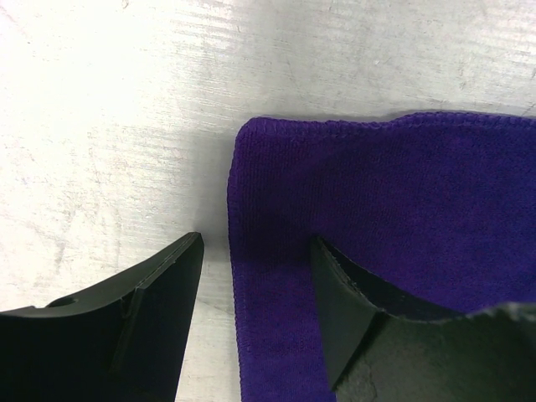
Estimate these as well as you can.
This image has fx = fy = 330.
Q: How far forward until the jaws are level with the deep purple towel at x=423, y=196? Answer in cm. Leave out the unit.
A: 1.1
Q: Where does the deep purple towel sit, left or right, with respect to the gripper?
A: right
